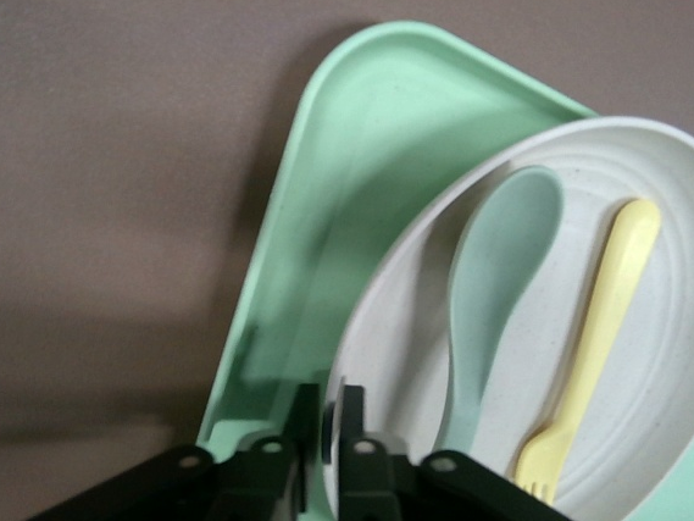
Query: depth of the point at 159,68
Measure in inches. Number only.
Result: 5.0
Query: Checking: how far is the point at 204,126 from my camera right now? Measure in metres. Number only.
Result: 0.134
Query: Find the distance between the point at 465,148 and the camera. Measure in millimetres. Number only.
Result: 162
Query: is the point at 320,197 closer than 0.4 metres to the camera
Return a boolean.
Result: True
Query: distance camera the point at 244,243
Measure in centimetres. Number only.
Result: 14.8
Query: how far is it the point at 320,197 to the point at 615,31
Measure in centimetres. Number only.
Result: 13.0
